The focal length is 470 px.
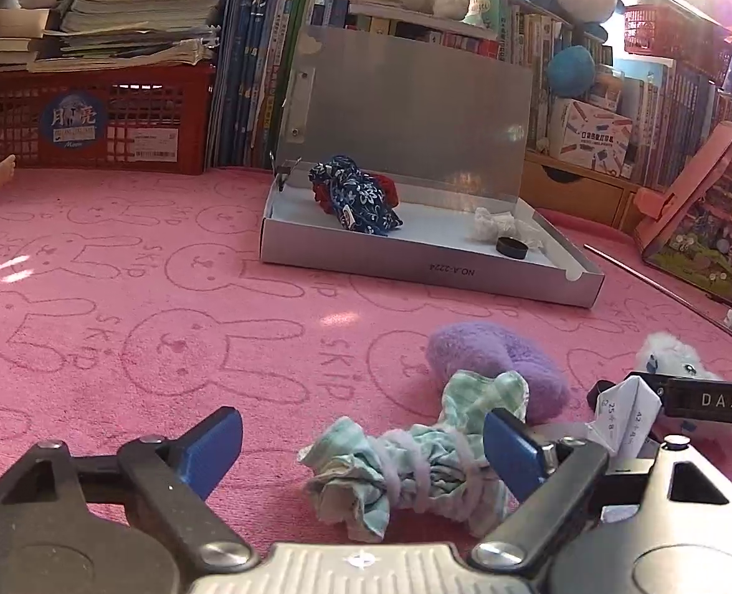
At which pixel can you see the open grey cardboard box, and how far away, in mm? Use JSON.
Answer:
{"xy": [426, 270], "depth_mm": 364}

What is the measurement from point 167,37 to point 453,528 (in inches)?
21.66

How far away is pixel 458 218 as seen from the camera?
542 mm

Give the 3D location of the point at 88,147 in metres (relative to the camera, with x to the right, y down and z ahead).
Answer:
(-0.364, -0.199, 0.511)

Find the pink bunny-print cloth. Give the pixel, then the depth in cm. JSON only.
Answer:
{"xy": [116, 320], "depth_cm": 25.4}

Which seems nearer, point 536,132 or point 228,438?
point 228,438

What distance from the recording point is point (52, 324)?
0.772 feet

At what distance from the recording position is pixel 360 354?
274 mm

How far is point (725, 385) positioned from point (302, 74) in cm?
54.0

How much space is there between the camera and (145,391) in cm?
20.9

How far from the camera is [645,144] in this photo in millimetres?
624

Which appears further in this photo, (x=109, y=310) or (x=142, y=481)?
(x=109, y=310)

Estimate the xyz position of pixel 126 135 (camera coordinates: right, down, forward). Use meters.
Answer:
(-0.305, -0.208, 0.513)

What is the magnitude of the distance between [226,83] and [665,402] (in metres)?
0.56

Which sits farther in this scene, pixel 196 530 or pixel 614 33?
pixel 614 33

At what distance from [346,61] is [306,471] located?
0.51 metres

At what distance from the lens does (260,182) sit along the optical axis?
553 millimetres

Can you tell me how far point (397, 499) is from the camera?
148mm

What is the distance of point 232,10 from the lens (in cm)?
47.9
